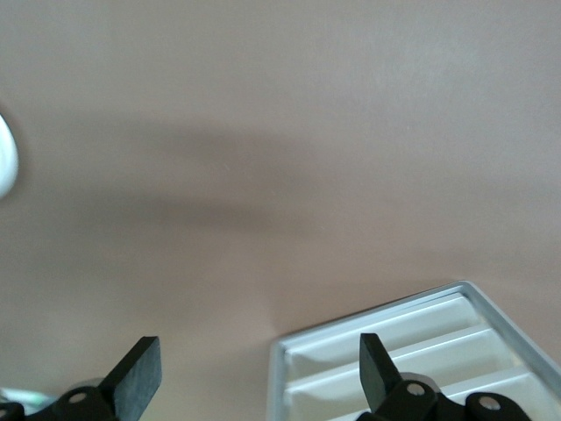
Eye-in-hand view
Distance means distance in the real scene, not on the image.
<question>Based on this photo, what's the distance between the point at x=227, y=400 and the point at x=429, y=333?</question>
<answer>336 mm.</answer>
<question>If I'm looking through this camera, how far away is the point at x=508, y=346?</question>
<answer>353 mm.</answer>
<question>Which one is less deep in the scene, the point at x=166, y=282 or the point at x=227, y=400?</question>
<answer>The point at x=166, y=282.</answer>
<question>Give the depth of the point at x=402, y=236 relative to the camera.</question>
<answer>439 mm.</answer>
<question>Let me know the depth of the point at x=429, y=333.</question>
<answer>431 mm.</answer>
